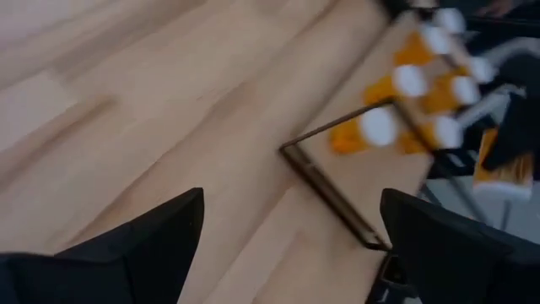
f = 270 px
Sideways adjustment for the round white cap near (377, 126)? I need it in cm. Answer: 10.9 cm right
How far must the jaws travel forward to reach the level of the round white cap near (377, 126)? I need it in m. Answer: About 0.205 m
